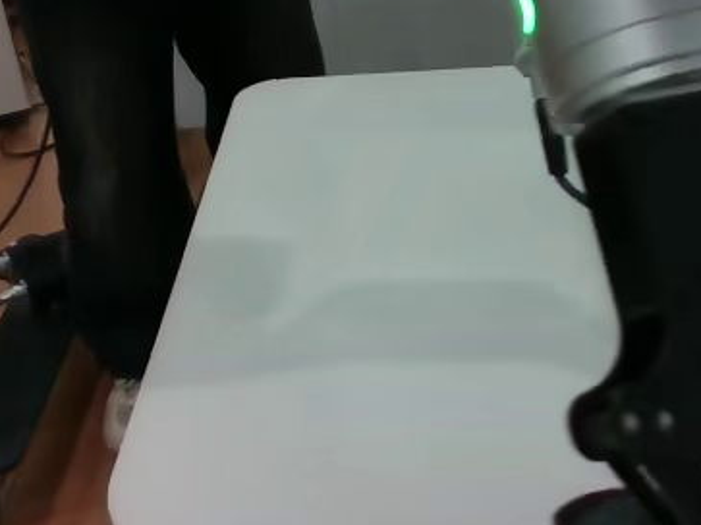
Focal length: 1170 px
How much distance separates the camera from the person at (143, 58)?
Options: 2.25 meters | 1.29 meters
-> 1.29 meters
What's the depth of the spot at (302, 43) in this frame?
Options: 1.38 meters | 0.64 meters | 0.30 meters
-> 1.38 meters
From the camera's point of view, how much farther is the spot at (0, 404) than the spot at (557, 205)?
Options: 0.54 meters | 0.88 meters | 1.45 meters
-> 0.88 meters
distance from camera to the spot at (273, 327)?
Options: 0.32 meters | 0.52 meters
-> 0.52 meters
